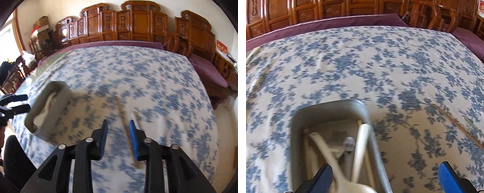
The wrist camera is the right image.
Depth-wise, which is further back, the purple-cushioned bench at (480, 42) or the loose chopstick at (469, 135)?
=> The purple-cushioned bench is further away.
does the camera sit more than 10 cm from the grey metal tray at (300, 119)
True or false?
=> True.
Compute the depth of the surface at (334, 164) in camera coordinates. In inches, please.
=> Its depth is about 7.6 in.
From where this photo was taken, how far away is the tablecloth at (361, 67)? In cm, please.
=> It's about 40.0 cm away.
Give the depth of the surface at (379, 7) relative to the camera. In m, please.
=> Estimated at 1.116 m.
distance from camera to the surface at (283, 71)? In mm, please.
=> Somewhere near 403 mm.
